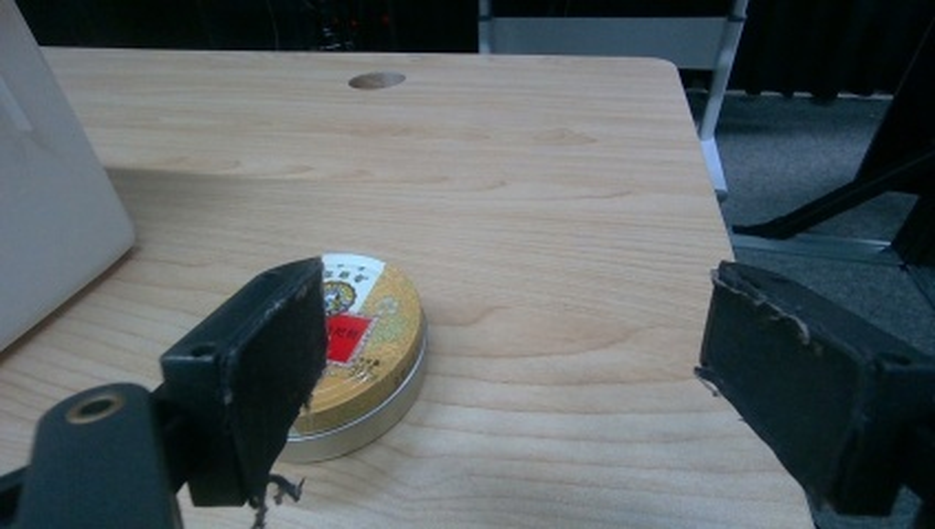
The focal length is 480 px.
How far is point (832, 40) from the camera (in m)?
1.901
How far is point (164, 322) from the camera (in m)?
0.187
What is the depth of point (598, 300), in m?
0.187
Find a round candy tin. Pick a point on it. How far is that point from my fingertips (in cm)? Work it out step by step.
Where the fingertips would meet: pixel (504, 292), depth ~ 11.2 cm
Round candy tin: pixel (364, 391), depth ~ 12.9 cm
Ahead = object depth - fingertip depth = 12.9 - 11.2 = 1.7 cm
Right of the fingertips ~ -3.6 cm
Down from the fingertips ~ 2.8 cm
Straight-line distance = sqrt(ahead**2 + right**2 + down**2) = sqrt(1.7**2 + (-3.6)**2 + 2.8**2) = 4.9 cm
